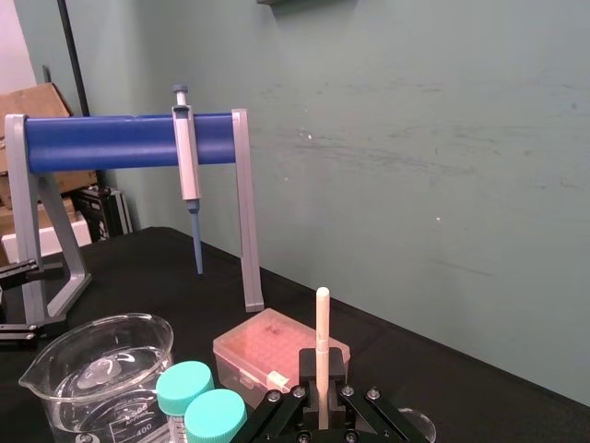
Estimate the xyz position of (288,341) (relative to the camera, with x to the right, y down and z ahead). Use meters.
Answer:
(-0.011, 0.116, 0.371)

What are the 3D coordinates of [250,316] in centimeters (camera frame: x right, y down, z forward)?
(-6.8, 12.4, 50.9)

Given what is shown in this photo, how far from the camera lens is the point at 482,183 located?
615mm

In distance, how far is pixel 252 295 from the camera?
0.512 meters

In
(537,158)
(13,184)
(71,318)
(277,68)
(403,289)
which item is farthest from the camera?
(277,68)

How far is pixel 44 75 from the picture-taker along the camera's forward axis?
2.000 metres

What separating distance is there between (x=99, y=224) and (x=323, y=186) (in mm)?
1245

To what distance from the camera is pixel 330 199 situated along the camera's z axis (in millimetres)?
857

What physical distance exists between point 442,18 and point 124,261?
703 mm

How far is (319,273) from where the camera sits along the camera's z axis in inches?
37.46

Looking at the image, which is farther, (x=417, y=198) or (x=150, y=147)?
(x=417, y=198)

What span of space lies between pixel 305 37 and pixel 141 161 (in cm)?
49.6

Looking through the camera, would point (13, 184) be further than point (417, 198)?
No

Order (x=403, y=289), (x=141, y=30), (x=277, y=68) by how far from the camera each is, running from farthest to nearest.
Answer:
(x=141, y=30) → (x=277, y=68) → (x=403, y=289)

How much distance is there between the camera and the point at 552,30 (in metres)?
0.500

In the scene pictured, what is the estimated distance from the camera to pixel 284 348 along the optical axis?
1.182 feet

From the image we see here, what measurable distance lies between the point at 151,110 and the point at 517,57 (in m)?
1.174

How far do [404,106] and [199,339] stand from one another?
0.533 m

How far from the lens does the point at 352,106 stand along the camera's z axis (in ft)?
2.452

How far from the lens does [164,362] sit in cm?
25.0

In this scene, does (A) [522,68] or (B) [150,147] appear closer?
(B) [150,147]

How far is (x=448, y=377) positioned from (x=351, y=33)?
24.72 inches

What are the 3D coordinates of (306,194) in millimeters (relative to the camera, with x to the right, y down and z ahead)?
(20, -82, 904)
